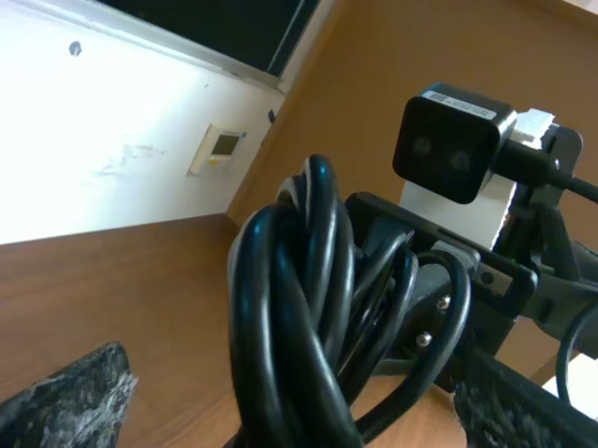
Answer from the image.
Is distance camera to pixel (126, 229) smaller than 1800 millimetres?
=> yes
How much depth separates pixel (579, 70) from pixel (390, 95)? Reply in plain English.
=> The extra depth of pixel (390, 95) over pixel (579, 70) is 166 millimetres.
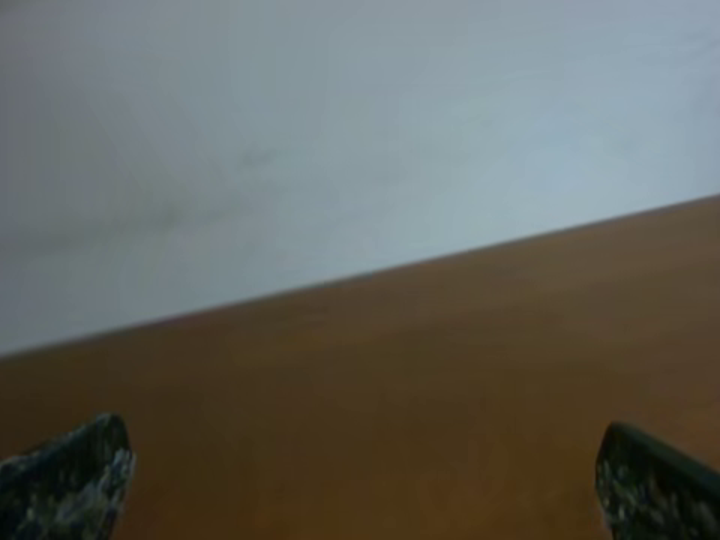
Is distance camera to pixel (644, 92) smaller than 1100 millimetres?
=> yes
